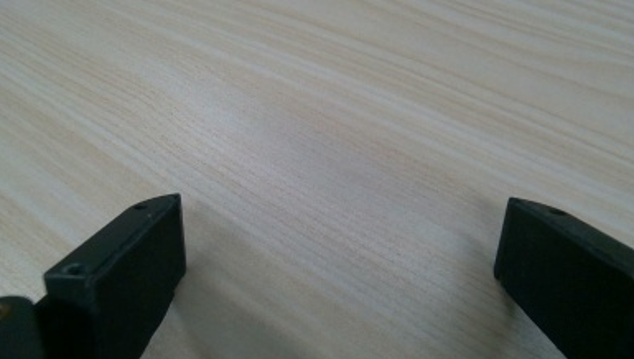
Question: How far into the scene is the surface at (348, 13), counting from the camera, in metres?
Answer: about 0.152 m

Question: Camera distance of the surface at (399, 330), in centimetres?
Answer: about 9.3 cm

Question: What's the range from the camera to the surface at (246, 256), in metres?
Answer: about 0.102 m

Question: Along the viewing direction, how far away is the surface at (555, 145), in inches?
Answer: about 4.8 in

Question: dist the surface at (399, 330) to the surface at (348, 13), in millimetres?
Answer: about 124 mm

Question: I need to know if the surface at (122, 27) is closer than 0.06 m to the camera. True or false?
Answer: false

